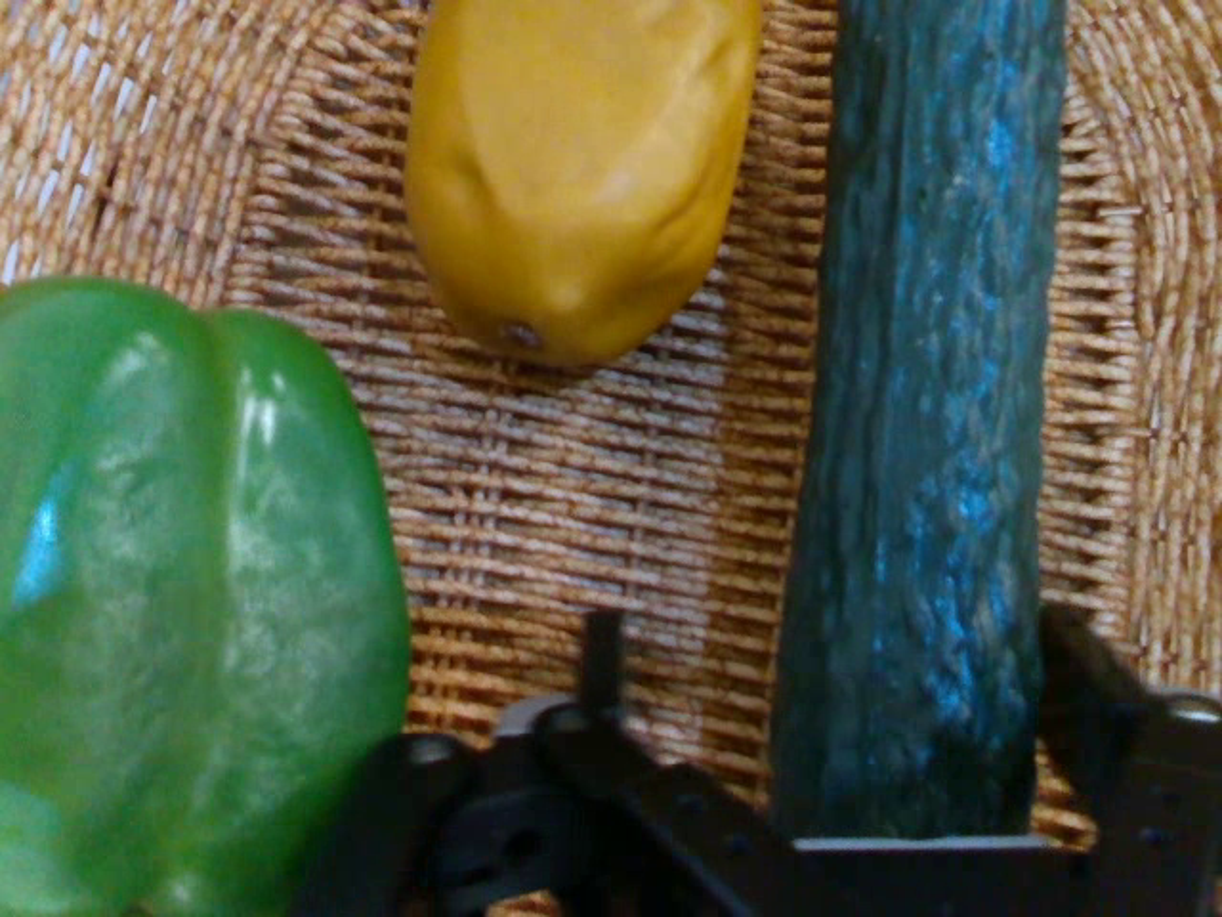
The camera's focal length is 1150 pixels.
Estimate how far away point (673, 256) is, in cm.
17.7
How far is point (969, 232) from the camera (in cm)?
17.2
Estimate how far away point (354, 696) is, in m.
0.148
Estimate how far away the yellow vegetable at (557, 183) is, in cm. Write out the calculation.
Real size ≈ 5.0 cm
Edge pixels: (405, 183), (734, 183)
Size in the image = 734 - 405 = 329 px
Depth = focal length × real size / size in the image = 1150 × 5.0 / 329 = 17.5 cm
